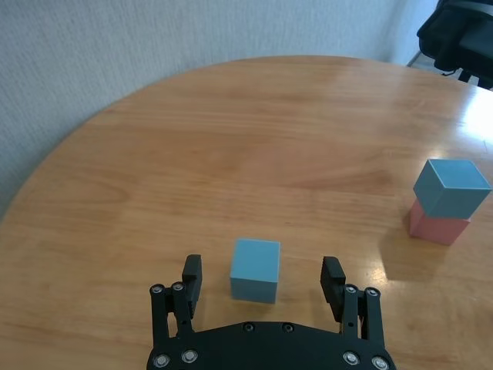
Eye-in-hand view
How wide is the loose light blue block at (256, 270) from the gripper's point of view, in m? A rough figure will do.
I'd estimate 0.03 meters.
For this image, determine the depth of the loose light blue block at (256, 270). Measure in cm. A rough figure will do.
I'd say 19 centimeters.
